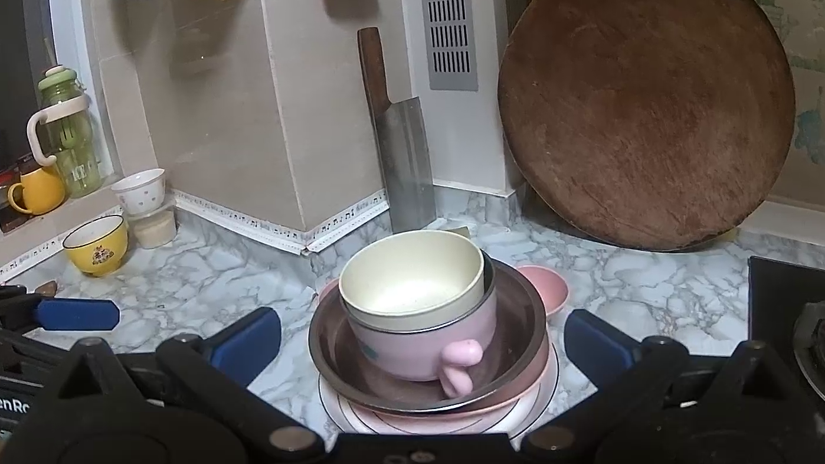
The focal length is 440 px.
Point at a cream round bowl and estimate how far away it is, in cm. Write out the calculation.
Location: (411, 280)
Edges: (340, 292), (483, 270)
Size in pixels = sqrt((483 - 340)^2 + (292 - 270)^2) = 145 px
Physical size ≈ 11.3 cm
Depth = focal length * physical size / size in pixels = 440 * 11.3 / 145 = 34.3 cm
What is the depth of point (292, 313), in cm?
49.7
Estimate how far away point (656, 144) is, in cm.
47.0
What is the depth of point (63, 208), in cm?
61.6
